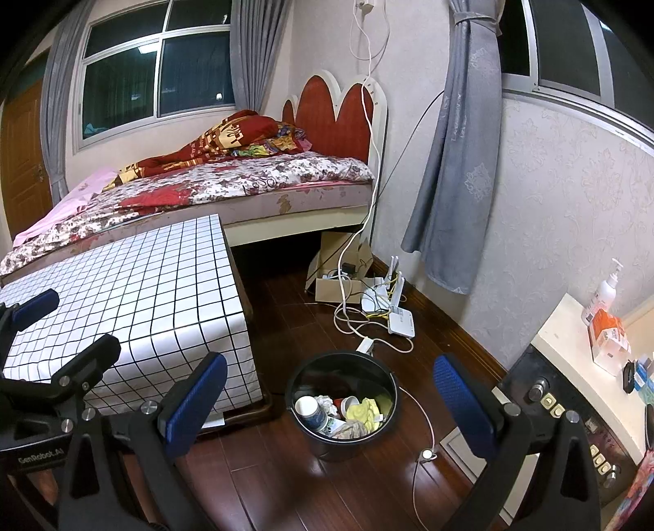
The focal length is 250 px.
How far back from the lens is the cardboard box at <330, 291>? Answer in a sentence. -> In camera coordinates, the cardboard box at <330, 291> has a depth of 105.5 cm.
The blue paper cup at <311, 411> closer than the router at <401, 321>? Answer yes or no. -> yes
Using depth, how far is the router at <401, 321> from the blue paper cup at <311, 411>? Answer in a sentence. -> The segment joining the router at <401, 321> and the blue paper cup at <311, 411> has a length of 58.8 cm.
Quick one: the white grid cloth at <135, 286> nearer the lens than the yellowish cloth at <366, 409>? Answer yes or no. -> yes
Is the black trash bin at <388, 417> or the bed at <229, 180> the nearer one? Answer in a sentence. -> Depth-wise, of the black trash bin at <388, 417> and the bed at <229, 180>, the nearer is the black trash bin.
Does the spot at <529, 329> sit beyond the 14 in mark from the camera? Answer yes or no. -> yes
